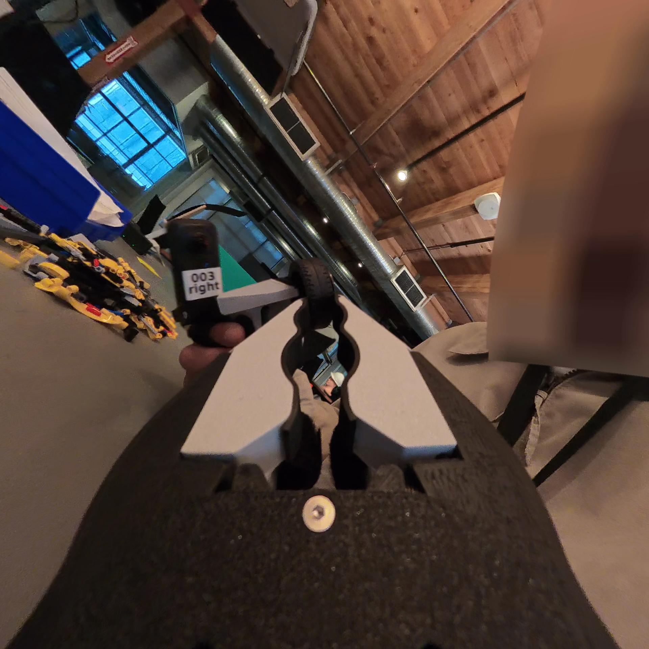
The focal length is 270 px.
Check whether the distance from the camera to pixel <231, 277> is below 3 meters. Yes.
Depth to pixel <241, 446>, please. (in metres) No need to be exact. Roughly 0.06 meters.
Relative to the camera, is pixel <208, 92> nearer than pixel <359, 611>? No.
